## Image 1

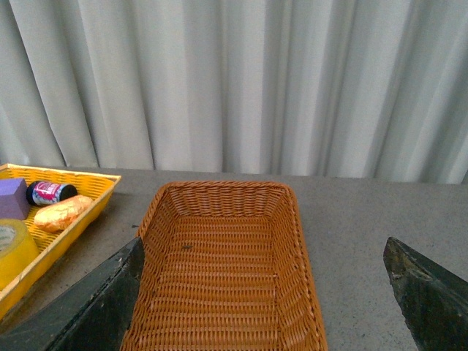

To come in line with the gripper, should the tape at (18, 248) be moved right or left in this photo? Right
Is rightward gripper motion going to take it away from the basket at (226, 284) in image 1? Yes
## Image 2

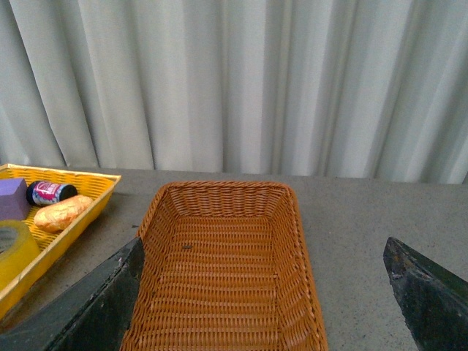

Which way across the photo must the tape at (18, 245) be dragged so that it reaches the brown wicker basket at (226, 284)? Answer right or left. Right
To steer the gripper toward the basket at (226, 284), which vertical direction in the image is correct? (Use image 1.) Down
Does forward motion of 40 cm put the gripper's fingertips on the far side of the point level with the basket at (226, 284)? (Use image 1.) Yes
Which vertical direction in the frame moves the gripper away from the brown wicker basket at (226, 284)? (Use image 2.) Up
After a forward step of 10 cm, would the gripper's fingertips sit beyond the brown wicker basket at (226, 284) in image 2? No
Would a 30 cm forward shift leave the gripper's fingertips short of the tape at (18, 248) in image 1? No
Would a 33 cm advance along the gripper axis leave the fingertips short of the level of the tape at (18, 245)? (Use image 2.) No
